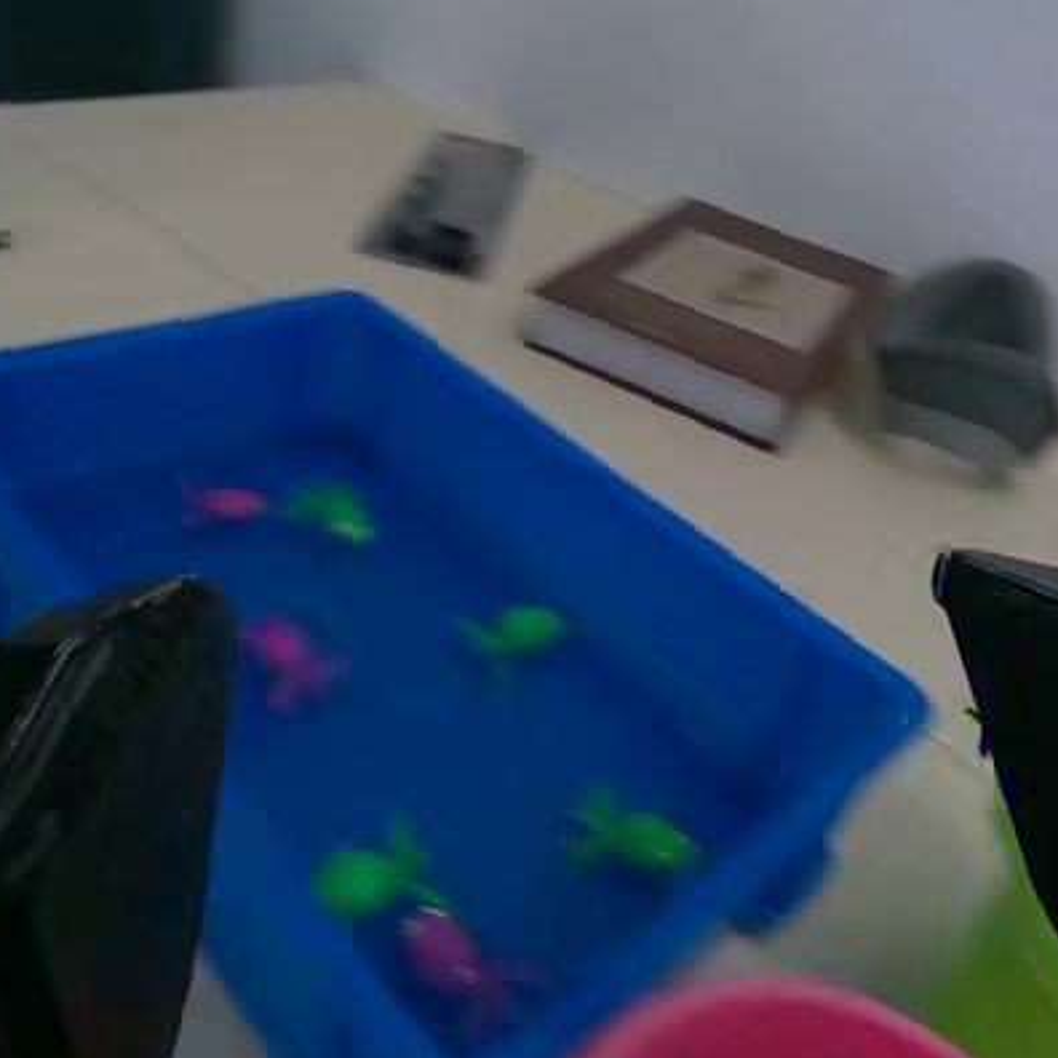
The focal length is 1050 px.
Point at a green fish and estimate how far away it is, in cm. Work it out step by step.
Position in the image: (645, 842)
Opposite edges: (573, 812), (679, 870)
Span in the image = sqrt((679 - 573)^2 + (870 - 812)^2) = 121 px
Real span: about 3.5 cm
Depth = focal length * real span / span in the image = 1050 * 3.5 / 121 = 30.4 cm
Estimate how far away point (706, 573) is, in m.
0.348
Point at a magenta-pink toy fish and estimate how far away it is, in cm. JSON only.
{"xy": [295, 669], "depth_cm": 33.9}
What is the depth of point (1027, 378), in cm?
56.3
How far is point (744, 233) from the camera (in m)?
0.723
